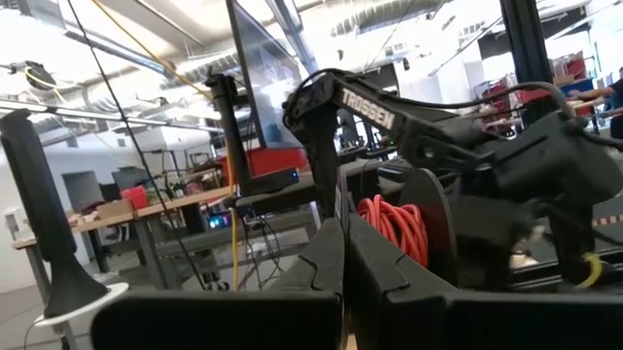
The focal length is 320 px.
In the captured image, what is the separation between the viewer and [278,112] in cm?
101.0

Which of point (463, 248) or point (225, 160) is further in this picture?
point (225, 160)

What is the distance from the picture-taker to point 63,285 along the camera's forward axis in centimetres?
148.4

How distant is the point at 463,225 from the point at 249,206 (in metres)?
0.778

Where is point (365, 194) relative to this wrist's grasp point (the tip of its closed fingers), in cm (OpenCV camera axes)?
(14.2, 3.1, 82.7)

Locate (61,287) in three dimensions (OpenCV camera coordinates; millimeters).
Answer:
(-1199, 520, 1481)

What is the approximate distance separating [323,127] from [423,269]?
1.455 ft

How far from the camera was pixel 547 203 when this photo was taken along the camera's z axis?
0.256 meters

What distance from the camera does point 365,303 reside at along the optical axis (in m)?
0.074

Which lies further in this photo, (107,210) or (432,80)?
(432,80)

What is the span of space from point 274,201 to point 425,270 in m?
0.865

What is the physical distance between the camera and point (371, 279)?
0.222 feet

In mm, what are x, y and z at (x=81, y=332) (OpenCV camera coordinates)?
(-2055, 1369, 2750)

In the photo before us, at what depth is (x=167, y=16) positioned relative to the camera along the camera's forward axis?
11.869 feet

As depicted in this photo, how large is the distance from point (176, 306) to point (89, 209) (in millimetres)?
2951

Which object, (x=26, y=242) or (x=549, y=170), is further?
(x=26, y=242)

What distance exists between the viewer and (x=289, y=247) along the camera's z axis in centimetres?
219.1

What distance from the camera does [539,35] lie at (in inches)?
18.22

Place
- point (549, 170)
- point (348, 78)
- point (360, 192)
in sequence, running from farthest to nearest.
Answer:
point (360, 192) → point (348, 78) → point (549, 170)

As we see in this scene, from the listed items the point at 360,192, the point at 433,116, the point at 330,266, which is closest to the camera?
the point at 330,266

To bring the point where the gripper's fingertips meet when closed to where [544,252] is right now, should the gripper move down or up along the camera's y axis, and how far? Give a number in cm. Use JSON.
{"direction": "down", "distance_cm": 12.6}

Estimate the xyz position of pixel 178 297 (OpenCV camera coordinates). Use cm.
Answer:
(-1.5, 1.3, 3.4)

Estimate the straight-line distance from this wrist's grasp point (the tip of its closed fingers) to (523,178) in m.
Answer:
0.221

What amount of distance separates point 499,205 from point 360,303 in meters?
0.197

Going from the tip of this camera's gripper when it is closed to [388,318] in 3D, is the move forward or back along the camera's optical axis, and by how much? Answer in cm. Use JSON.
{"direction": "back", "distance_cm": 5.1}

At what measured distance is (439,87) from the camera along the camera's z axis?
554.6cm

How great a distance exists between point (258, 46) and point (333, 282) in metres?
1.011
